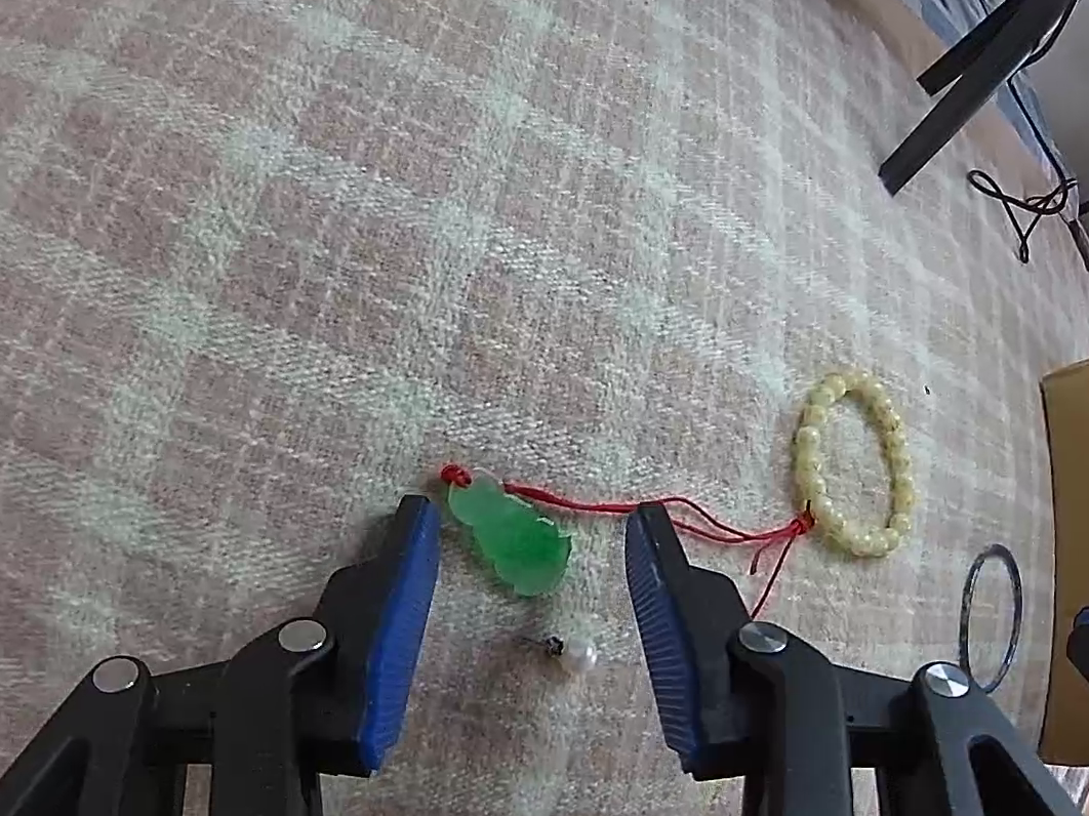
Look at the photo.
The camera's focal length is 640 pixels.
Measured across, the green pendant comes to 14 mm.
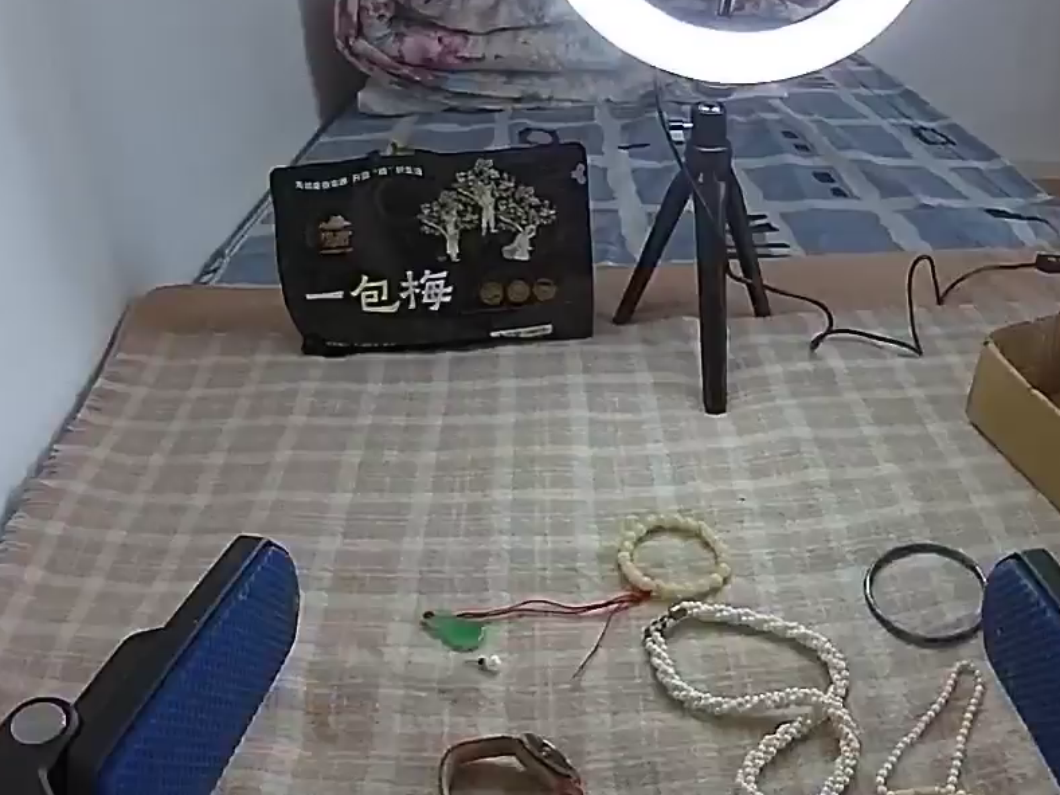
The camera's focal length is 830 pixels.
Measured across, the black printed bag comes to 144 mm.
